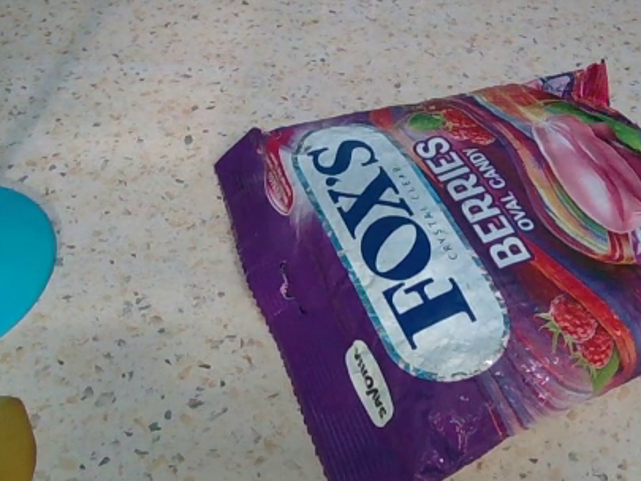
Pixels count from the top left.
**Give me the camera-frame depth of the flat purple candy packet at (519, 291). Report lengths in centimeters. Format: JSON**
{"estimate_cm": 16.8}

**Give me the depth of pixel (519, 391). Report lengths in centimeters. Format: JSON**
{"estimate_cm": 15.8}

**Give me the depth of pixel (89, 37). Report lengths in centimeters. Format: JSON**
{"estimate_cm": 28.6}

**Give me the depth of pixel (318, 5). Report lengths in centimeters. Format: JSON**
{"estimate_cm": 31.2}

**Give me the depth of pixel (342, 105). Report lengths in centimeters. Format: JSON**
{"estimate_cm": 26.2}

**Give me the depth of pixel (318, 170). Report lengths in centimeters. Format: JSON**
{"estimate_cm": 19.8}

